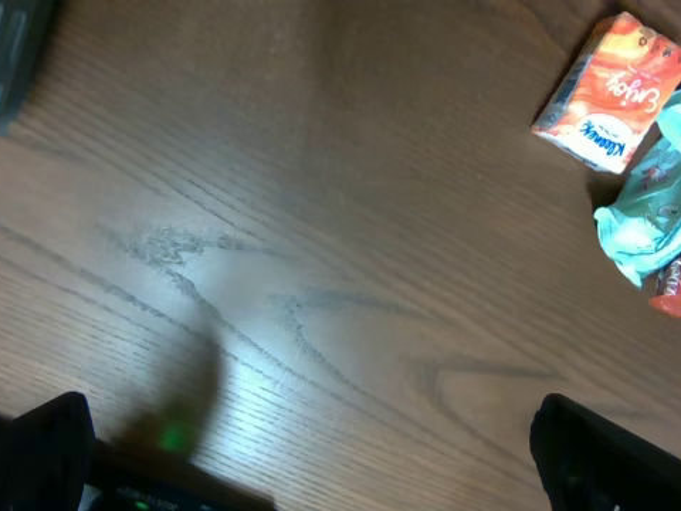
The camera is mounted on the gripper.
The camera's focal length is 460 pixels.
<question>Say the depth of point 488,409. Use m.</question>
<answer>Maybe 0.354 m.</answer>
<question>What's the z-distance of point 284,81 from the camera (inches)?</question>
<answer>Close to 10.9 in.</answer>
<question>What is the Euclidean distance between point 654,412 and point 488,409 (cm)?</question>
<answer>Best guess: 13.1 cm.</answer>
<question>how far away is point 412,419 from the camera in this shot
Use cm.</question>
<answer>Maybe 35.1 cm.</answer>
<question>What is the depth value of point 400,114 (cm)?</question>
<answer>Its depth is about 28.8 cm.</answer>
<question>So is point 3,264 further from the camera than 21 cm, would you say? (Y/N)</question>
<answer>Y.</answer>
